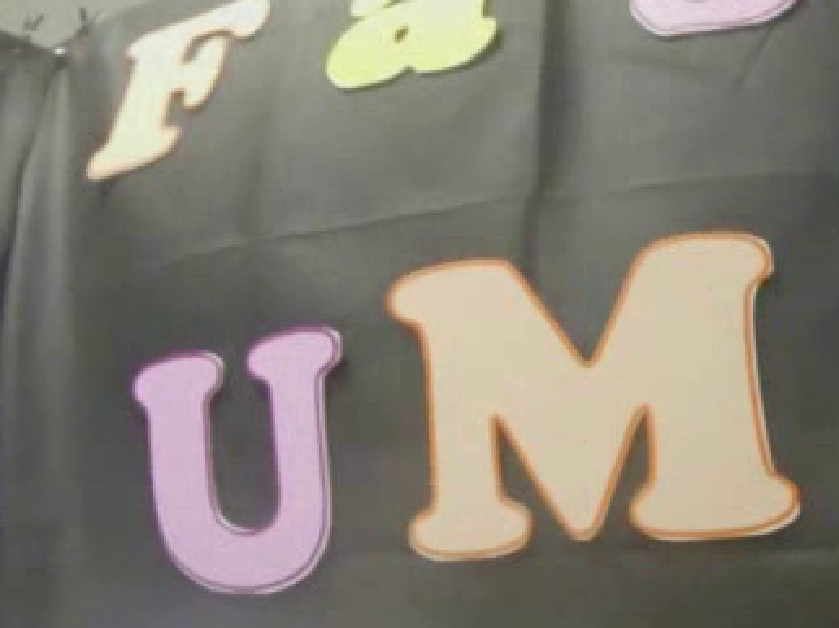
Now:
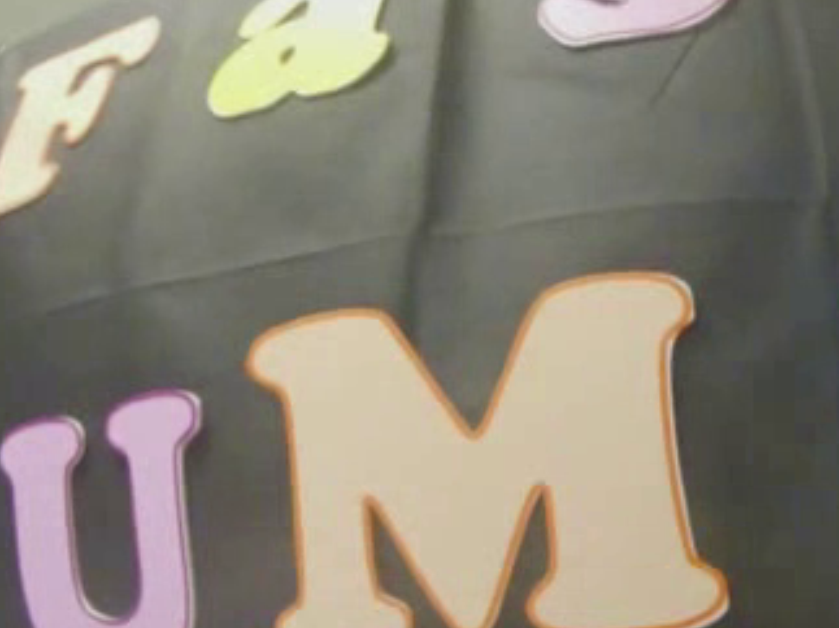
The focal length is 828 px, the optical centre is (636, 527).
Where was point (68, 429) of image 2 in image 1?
[208, 362]
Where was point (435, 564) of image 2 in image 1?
[552, 474]
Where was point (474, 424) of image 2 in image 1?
[587, 356]
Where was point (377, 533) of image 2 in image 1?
[503, 447]
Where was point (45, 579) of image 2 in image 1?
[179, 497]
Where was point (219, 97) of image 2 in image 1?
[338, 70]
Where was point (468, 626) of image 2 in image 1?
[579, 527]
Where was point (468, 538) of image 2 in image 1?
[581, 452]
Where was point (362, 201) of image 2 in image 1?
[481, 165]
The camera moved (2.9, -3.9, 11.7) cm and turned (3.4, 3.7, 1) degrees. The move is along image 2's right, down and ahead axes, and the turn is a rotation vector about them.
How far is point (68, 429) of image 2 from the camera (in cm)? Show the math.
In image 1: (208, 362)
Lens distortion: too large to triangulate
Depth ≈ 66.8 cm
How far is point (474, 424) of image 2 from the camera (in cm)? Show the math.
In image 1: (587, 356)
Lens distortion: too large to triangulate
Depth ≈ 60.9 cm
